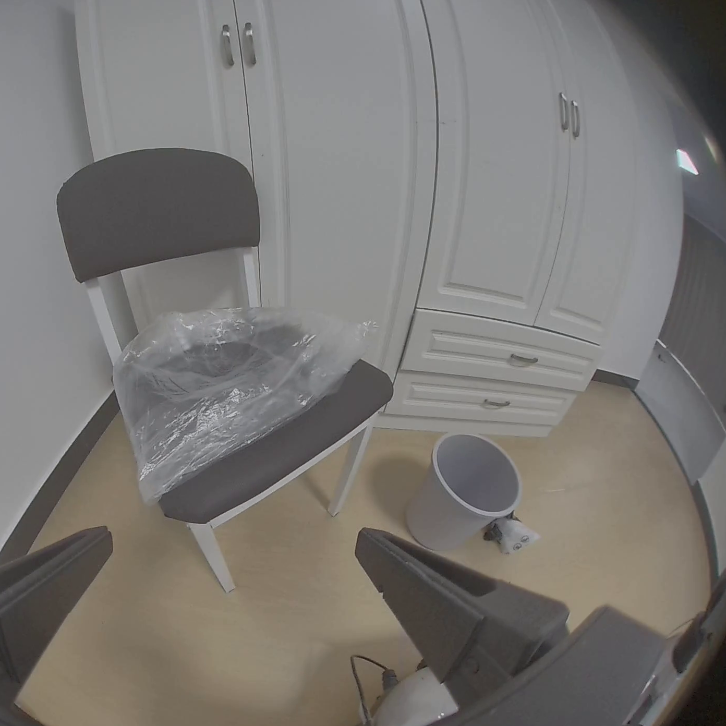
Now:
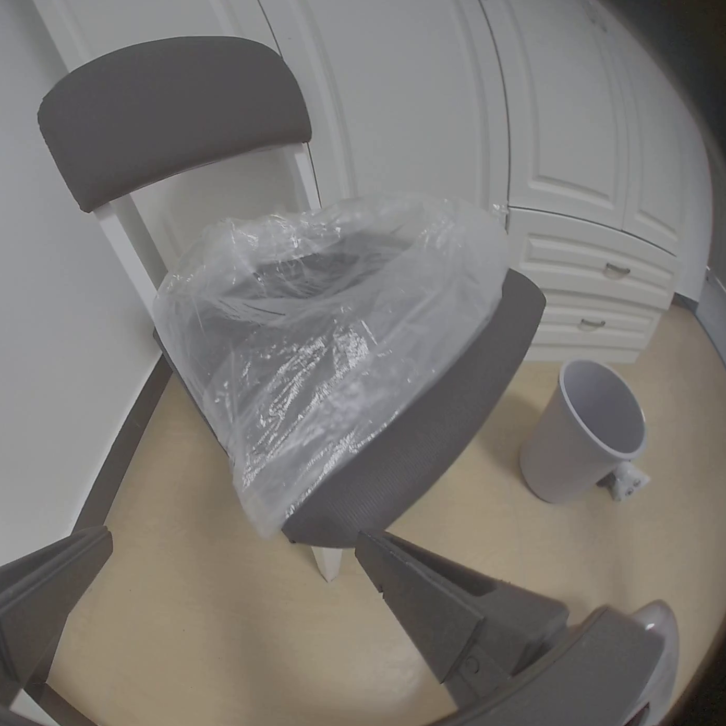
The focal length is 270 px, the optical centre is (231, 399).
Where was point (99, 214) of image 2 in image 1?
[88, 284]
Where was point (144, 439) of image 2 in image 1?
[89, 458]
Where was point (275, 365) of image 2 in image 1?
[167, 422]
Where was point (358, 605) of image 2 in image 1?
[249, 614]
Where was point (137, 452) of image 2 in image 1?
[81, 469]
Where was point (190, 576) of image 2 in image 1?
[112, 578]
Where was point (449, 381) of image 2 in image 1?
[271, 441]
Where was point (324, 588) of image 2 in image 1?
[223, 597]
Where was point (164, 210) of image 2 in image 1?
[140, 275]
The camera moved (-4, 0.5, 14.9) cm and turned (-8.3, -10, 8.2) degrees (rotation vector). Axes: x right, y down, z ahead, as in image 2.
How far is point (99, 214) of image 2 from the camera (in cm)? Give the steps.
Match in image 1: (88, 284)
Lens distortion: too large to triangulate
Depth ≈ 28.7 cm
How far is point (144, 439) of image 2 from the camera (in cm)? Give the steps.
Match in image 1: (89, 458)
Lens distortion: too large to triangulate
Depth ≈ 83.4 cm
